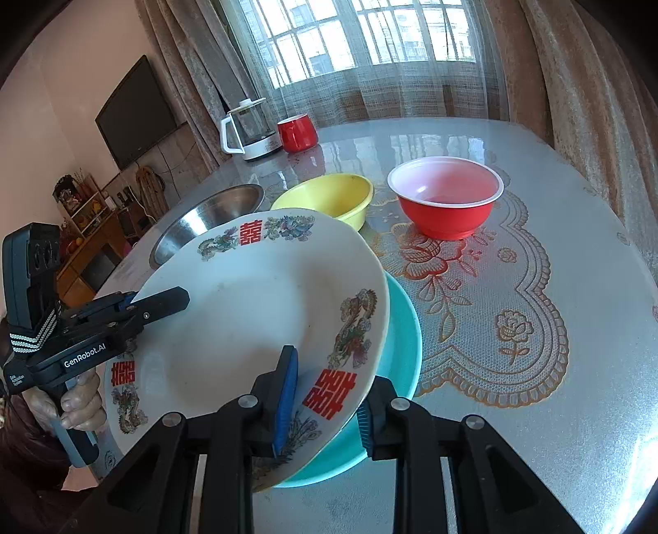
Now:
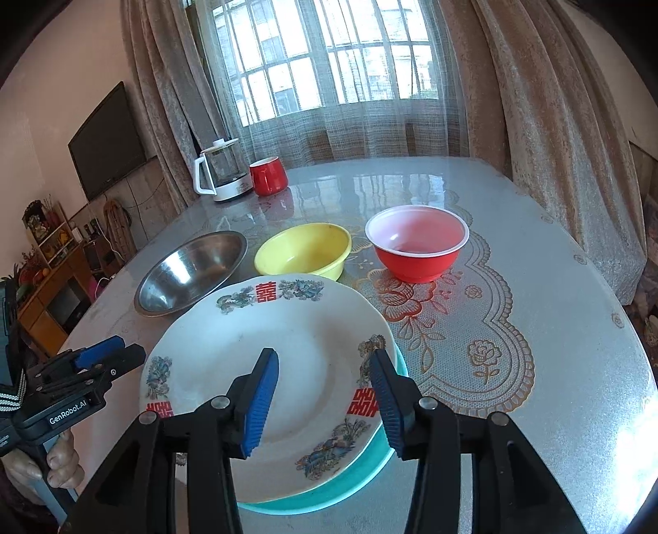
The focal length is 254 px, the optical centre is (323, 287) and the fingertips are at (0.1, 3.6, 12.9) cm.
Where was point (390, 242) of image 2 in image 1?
[417, 194]
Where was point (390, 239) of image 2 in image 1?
[417, 191]
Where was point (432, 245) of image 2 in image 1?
[462, 197]
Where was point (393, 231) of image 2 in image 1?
[420, 183]
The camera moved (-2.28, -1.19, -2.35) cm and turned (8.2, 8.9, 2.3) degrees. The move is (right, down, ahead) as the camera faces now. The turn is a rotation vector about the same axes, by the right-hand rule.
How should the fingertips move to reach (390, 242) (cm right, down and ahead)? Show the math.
Same point in image 1: (417, 194)
Lens distortion: too large to triangulate
Depth by eye ~ 30.3 cm
Right of the camera ~ 8.3 cm
Down from the camera ~ -5.5 cm
From the fingertips = (right, down, depth) - fingertips = (8.3, -5.5, 30.3) - (0.1, 3.6, 12.9) = (8.2, -9.1, 17.4) cm
Would the fingertips close on that exact spot? no
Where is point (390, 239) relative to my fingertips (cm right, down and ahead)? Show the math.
Same point in image 1: (417, 191)
Lens distortion: too large to triangulate
Depth by eye ~ 30.2 cm
Right of the camera ~ 8.2 cm
Down from the camera ~ -5.9 cm
From the fingertips = (right, down, depth) - fingertips = (8.2, -5.9, 30.2) - (0.1, 3.6, 12.9) = (8.1, -9.5, 17.3) cm
Would the fingertips close on that exact spot? no
